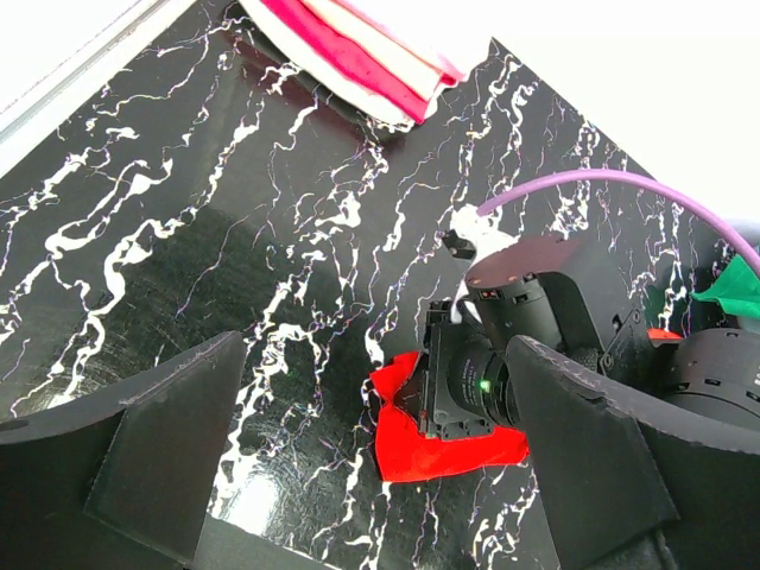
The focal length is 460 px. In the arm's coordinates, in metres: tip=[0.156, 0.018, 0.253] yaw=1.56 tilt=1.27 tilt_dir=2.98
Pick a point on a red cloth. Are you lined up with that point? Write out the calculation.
Red cloth: pixel (347, 56)
Where the gripper would land, going straight down: (234, 416)
Offset right in the image ≈ 0.062 m
Offset up in the image ≈ 0.361 m
Image right, in the arm's axes = (cos(yaw), sin(yaw)) = (cos(1.56), sin(1.56)) = (0.011, 1.000)
Image up, in the arm's axes = (-sin(yaw), cos(yaw)) = (-1.000, 0.011)
Move = offset right * image right + offset up * image up = 0.062 * (0.011, 1.000) + 0.361 * (-1.000, 0.011) = (-0.360, 0.066) m
Goal = tip + move = (0.156, 0.018) + (-0.360, 0.066) = (-0.204, 0.084) m
Distance to move = sqrt((-0.360)^2 + 0.066^2) = 0.366 m
Lined up (within 0.02 m)? 0.366 >= 0.02, so no
